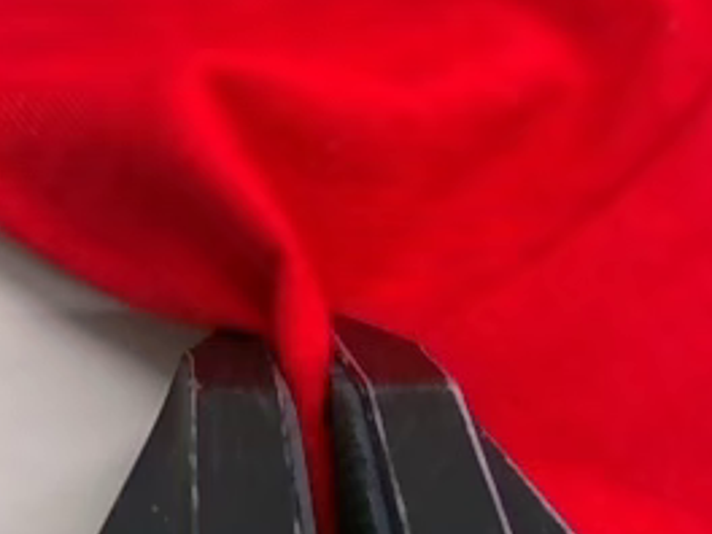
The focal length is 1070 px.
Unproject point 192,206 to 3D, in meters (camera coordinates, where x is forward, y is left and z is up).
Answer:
(0.090, 0.014, 0.005)

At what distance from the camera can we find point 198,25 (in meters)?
0.108

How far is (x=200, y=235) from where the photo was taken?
90mm

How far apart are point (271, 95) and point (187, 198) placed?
14 millimetres

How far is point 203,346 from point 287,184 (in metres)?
0.022

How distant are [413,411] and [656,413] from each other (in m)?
0.034

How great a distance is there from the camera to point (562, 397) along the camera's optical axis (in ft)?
0.320

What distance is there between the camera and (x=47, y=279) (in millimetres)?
104

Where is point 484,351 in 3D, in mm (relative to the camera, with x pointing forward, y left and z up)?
(98, -11, -8)

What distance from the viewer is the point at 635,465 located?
0.096 meters

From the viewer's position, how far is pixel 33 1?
0.108m

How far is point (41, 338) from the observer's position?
0.331 ft

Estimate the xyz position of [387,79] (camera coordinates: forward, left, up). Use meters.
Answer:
(0.106, -0.003, 0.018)

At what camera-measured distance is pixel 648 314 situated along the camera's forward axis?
0.336ft

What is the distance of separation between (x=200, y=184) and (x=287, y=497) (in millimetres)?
33

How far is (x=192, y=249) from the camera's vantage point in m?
0.091

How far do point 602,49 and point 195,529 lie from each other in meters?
0.071

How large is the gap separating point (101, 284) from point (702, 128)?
0.203ft
